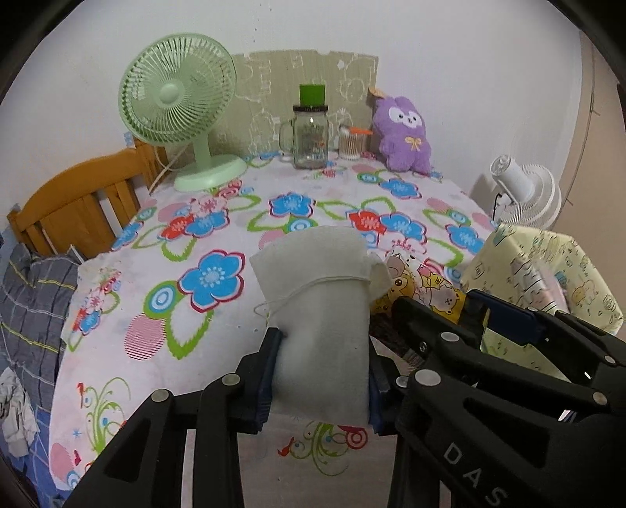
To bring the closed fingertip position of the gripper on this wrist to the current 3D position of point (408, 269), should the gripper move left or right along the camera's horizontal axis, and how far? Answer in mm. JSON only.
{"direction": "right", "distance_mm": 51}

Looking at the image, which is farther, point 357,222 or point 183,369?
point 357,222

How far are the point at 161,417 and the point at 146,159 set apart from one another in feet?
2.155

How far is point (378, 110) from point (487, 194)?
0.590m

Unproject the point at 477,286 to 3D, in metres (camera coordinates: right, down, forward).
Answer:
(0.170, 0.014, 0.212)

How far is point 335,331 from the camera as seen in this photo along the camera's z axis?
3.37 inches

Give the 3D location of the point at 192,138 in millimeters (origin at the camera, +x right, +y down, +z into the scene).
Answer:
(-219, -240, 339)

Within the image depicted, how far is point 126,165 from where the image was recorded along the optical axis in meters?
0.451

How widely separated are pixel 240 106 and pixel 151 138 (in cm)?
25.9

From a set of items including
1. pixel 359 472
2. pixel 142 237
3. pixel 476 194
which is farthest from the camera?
pixel 476 194

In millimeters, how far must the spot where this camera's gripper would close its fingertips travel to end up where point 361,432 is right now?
96

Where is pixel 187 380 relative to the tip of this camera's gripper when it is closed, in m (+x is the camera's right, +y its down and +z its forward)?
(-0.112, 0.060, 0.045)

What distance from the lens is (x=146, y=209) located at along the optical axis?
1.255ft

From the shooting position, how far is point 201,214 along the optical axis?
1.176 feet

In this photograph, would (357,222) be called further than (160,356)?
Yes

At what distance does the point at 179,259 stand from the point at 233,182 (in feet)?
0.758

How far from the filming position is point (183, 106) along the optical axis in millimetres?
271

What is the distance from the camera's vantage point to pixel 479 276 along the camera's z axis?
0.209m

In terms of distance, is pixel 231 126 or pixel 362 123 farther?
pixel 362 123

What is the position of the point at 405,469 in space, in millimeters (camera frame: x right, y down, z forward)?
(24, 51, 44)

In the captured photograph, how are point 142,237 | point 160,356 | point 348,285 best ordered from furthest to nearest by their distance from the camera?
point 142,237 > point 160,356 > point 348,285

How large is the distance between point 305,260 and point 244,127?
57.4 cm

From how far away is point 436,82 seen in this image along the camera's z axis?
44.8cm

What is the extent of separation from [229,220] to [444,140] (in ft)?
2.199

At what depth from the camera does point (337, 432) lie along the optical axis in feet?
0.502

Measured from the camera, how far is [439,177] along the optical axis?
1.634 feet

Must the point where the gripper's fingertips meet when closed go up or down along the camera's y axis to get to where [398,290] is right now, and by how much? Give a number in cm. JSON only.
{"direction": "up", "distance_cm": 2.6}
